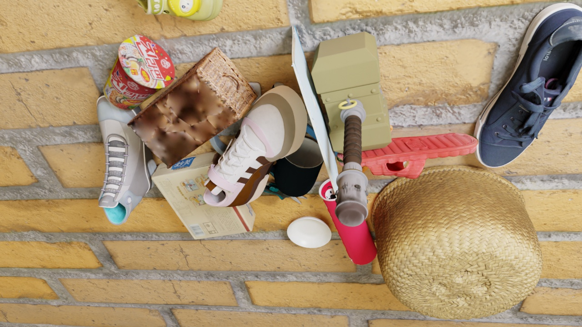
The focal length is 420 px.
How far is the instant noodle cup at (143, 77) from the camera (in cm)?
74.1
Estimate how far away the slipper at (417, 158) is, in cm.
75.5
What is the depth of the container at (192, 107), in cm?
73.3
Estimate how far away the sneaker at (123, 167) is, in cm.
82.7
